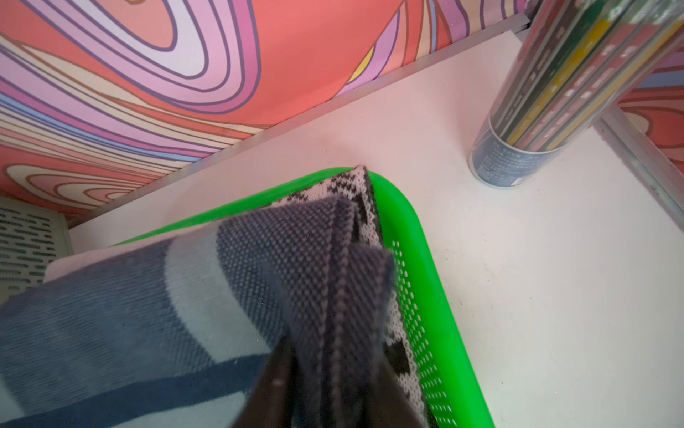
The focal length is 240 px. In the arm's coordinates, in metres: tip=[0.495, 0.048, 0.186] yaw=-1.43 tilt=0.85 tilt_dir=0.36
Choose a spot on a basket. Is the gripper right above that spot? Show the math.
Basket: pixel (450, 385)
Going straight down, the gripper lands at: (333, 350)
Gap right in the picture ~ 0.054 m
Gap up in the picture ~ -0.025 m
Picture right, in the arm's axes = (cos(yaw), sin(yaw)) = (cos(-1.43), sin(-1.43)) = (0.140, -0.990)
Picture up, in the arm's axes = (-sin(yaw), cos(yaw)) = (0.990, 0.140)
Move = gap right * picture right + gap up * picture up = 0.054 * (0.140, -0.990) + (-0.025) * (0.990, 0.140) = (-0.017, -0.057) m
New position = tip + move = (0.495, 0.048) + (-0.017, -0.057) = (0.478, -0.009) m
Length of the move = sqrt((-0.017)**2 + (-0.057)**2) = 0.059 m
Lined up (within 0.02 m)? 0.059 >= 0.02, so no
